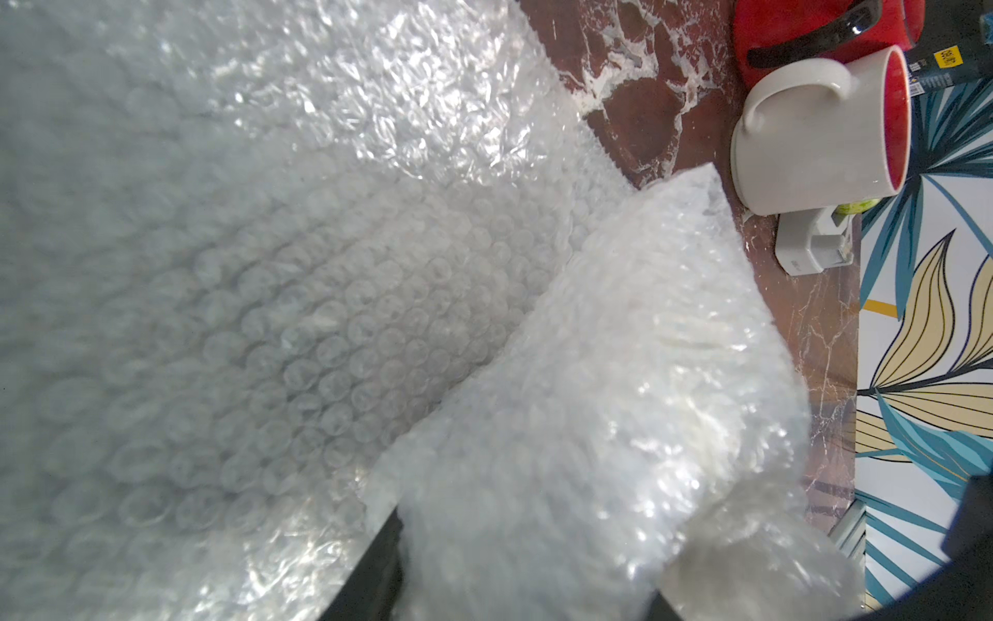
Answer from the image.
<question>Which is the farther of the red mug at [784, 31] and the bubble wrap at [305, 190] from the gripper's fingertips?</question>
<answer>red mug</answer>
<question>What camera-frame translation would place the white mug at [822, 130] exactly where the red mug at [784, 31] is (left/right, up/down, forward/back)? (Unit: centimeters)</question>
<answer>1 to the left, 7 up and 1 forward</answer>
